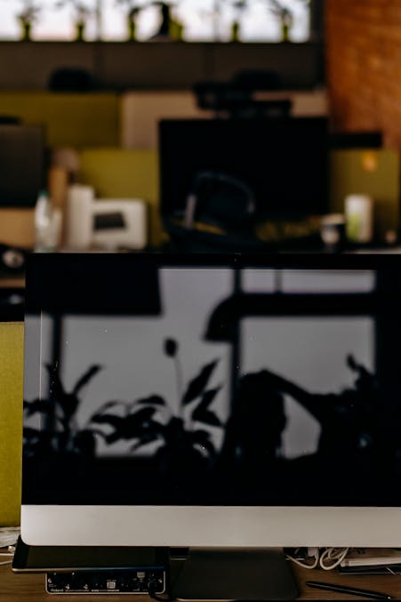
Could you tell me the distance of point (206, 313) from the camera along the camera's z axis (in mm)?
1644

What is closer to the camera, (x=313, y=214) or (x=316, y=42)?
(x=313, y=214)

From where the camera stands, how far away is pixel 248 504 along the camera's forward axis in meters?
1.67

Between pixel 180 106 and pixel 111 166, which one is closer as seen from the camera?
pixel 111 166

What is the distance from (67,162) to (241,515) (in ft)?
11.1

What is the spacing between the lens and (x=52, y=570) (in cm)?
175

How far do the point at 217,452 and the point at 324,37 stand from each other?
9096mm

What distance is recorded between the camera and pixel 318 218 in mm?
4723

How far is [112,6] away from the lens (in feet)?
38.2

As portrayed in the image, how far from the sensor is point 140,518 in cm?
167

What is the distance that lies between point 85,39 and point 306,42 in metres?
2.13

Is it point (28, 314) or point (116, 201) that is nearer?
point (28, 314)

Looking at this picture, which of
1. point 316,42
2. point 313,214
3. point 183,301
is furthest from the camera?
point 316,42

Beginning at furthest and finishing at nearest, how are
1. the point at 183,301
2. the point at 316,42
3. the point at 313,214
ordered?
the point at 316,42, the point at 313,214, the point at 183,301

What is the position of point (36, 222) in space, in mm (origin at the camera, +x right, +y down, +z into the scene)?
(-657, -313, 4562)

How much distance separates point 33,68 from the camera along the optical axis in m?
10.7

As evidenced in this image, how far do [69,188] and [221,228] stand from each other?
90cm

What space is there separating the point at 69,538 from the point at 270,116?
9.95 feet

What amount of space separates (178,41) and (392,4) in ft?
19.1

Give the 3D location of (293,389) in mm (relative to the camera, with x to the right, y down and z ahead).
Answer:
(135, 127, 1651)

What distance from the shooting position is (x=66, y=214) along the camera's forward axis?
4.67 meters

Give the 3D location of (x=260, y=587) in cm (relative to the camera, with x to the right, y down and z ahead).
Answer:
(9, 42, 170)

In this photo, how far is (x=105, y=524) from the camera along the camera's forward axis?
66.0 inches
